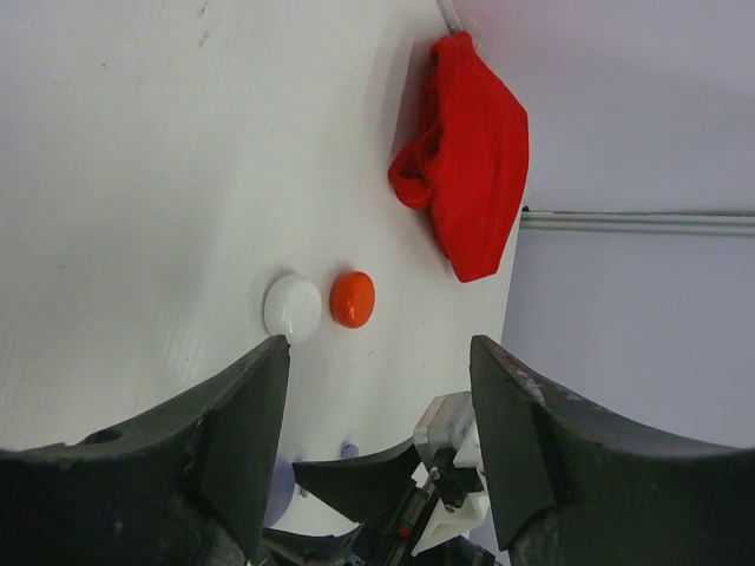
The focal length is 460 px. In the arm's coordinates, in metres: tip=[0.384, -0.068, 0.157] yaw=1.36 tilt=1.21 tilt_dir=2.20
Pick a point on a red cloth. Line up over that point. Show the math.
Red cloth: at (463, 170)
Where the gripper would land: (111, 307)
Error right in the picture ≈ 0.313 m
Error up in the picture ≈ 0.095 m
Picture right, in the arm's axes = (cos(yaw), sin(yaw)) = (cos(1.36), sin(1.36)) = (0.209, 0.978)
Picture up, in the arm's axes = (-sin(yaw), cos(yaw)) = (-0.978, 0.209)
Move = error right × picture right + error up × picture up = 0.313 × (0.209, 0.978) + 0.095 × (-0.978, 0.209) = (-0.027, 0.326) m
Goal = tip + move = (0.384, -0.068) + (-0.027, 0.326) = (0.357, 0.258) m
Distance to move = √((-0.027)² + 0.326²) = 0.327 m
Lined up to begin with (within 0.02 m)? 0.327 ≥ 0.02, so no
